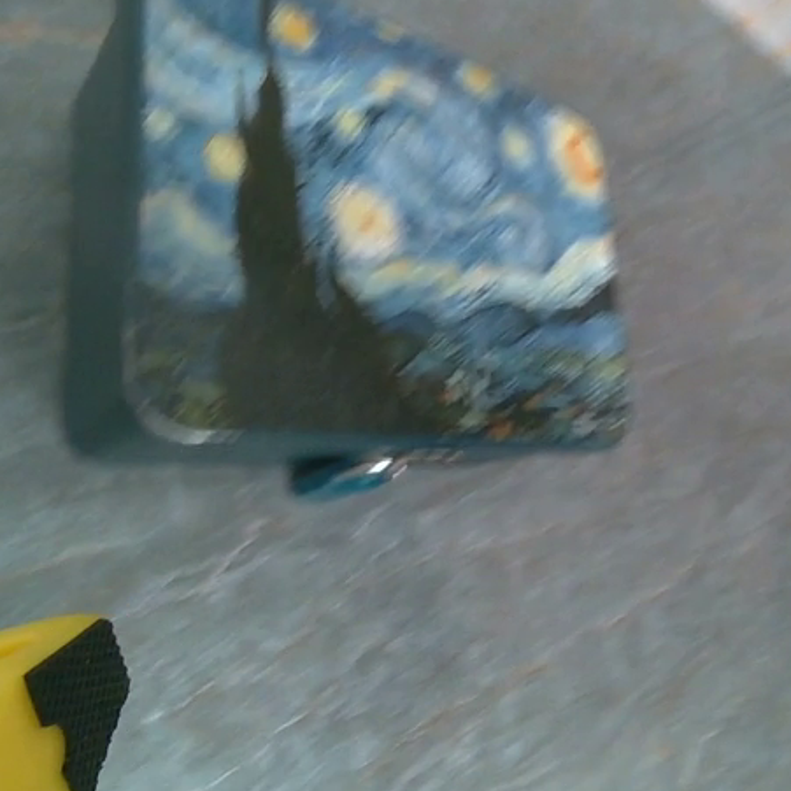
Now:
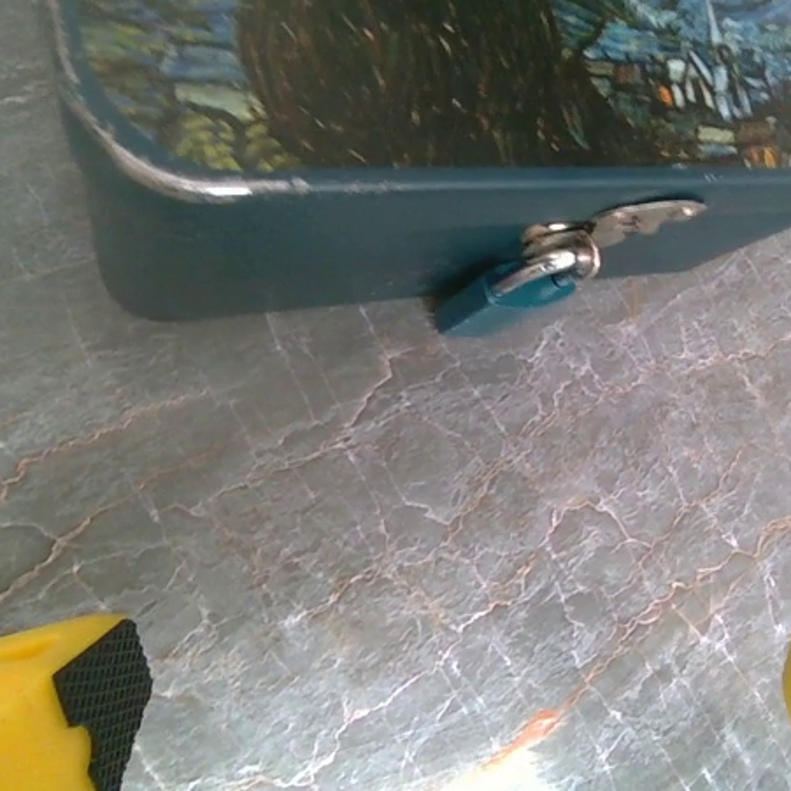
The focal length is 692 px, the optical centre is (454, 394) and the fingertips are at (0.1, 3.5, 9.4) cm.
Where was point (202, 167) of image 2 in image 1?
[186, 427]
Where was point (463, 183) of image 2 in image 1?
[324, 446]
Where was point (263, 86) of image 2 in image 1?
[226, 381]
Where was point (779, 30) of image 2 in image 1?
[520, 359]
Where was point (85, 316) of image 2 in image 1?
[45, 480]
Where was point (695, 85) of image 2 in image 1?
[462, 390]
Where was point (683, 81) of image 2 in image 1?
[455, 388]
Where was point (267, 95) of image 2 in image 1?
[227, 386]
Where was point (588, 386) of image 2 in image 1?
[393, 557]
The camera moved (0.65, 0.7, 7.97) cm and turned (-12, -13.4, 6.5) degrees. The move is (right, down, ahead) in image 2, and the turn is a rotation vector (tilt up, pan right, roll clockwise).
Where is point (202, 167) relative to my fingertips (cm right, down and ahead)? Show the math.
In image 1: (186, 427)
Lens distortion: small
With the camera's turn undone = (186, 427) rotated by (12, 13.4, -6.5) degrees = (355, 303)
Shift in x = 355 - 202 = 153 px
Pixels from centre = 355 - 454 = -99 px
Depth = (focal length * move right - pixels from centre * move ahead) / shift = (692 * 0.65 - (-99) * 7.97) / 153 = (449.8 - (-789.03)) / 153 = 1238.83 / 153 = 8.1 cm
Right of the camera = (x - centre x) * depth / focal length = (202 - 454) * 8.1 / 692 = -2.9 cm
Down from the camera = (y - centre y) * depth / focal length = (167 - 394) * 8.1 / 692 = -2.7 cm
From the fingertips = (right, down, depth) - fingertips = (-2.9, -2.7, 8.1) - (0.1, 3.5, 9.4) = (-3.0, -6.2, -1.3) cm
Between the fingers? no
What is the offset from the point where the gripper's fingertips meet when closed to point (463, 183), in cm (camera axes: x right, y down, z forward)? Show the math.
In image 1: (324, 446)
Lens distortion: small
With the camera's turn undone = (324, 446) rotated by (12, 13.4, -6.5) degrees = (486, 305)
Shift in y = 305 - 183 = 122 px
Pixels from centre = 305 - 394 = -89 px
Depth = (focal length * move down - pixels from centre * move ahead) / shift = (692 * 0.7 - (-89) * 7.97) / 122 = (484.4 - (-709.33)) / 122 = 1193.73 / 122 = 9.8 cm
Right of the camera = (x - centre x) * depth / focal length = (463 - 454) * 9.8 / 692 = 0.1 cm
Down from the camera = (y - centre y) * depth / focal length = (183 - 394) * 9.8 / 692 = -3.0 cm
From the fingertips = (right, down, depth) - fingertips = (0.1, -3.0, 9.8) - (0.1, 3.5, 9.4) = (0.0, -6.5, 0.4) cm
Between the fingers? no
